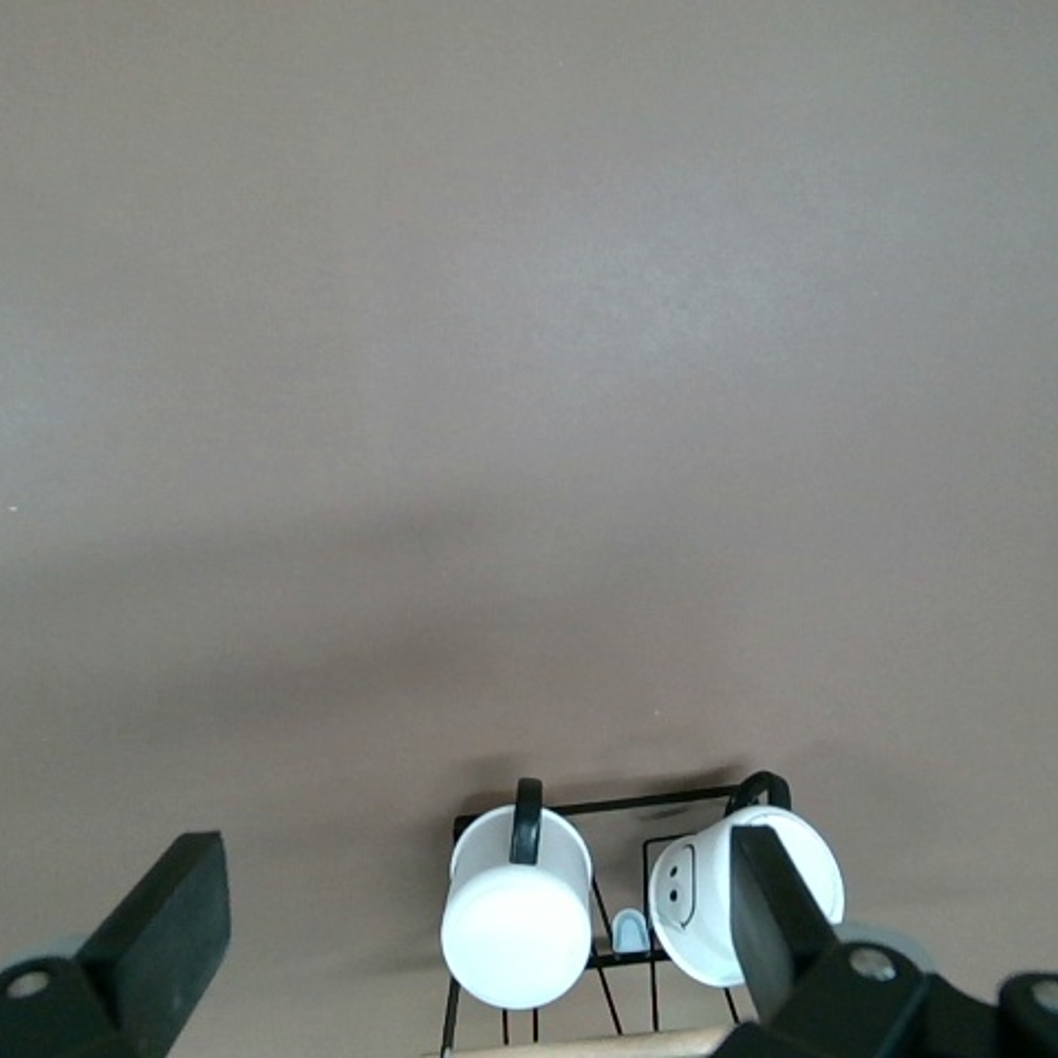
> I'm about to grab the cup at [519, 891]. How wide is it?
8.0 centimetres.
> If you measured the cup at [519, 891] with a tape, what would you get along its longest side?
12.6 centimetres.
> How far away does the cup at [519, 891] sit from the point where this was shot?
48.4 centimetres.
